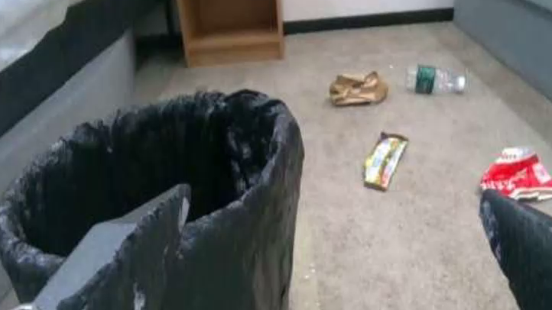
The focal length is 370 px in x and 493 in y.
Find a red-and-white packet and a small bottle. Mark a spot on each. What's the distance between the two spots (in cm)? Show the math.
Red-and-white packet: at (518, 174), depth: about 76.4 cm
Small bottle: at (426, 80), depth: about 113.5 cm
Gap across the image: about 24.4 cm
Depth gap = 113.5 - 76.4 = 37.1 cm
Distance = sqrt(gap across the image^2 + depth gap^2) = sqrt(24.4^2 + 37.1^2) = 44.4 cm
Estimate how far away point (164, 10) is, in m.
1.678
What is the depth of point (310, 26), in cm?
176.4
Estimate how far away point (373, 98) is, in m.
1.119
